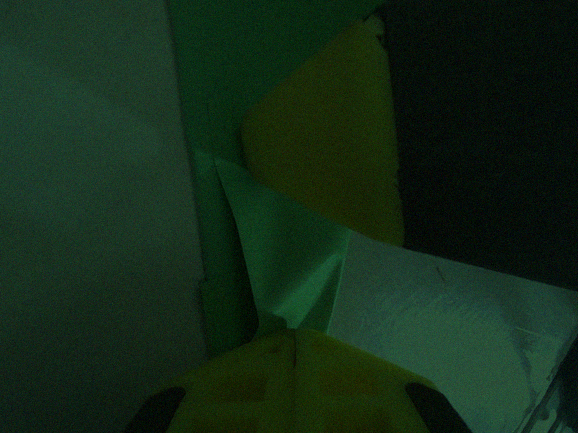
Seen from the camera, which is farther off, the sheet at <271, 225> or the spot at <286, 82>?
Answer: sheet at <271, 225>
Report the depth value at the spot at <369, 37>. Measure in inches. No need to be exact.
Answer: 2
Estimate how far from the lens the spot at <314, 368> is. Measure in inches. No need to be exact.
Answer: 3
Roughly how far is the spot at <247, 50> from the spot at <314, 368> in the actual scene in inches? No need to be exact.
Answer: 3
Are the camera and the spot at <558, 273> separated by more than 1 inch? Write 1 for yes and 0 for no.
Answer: 1
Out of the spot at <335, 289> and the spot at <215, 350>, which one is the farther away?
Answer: spot at <335, 289>
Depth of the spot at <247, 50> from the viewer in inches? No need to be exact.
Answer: 3
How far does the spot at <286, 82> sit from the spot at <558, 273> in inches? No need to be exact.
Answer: 2
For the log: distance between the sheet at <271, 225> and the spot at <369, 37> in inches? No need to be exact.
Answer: 2
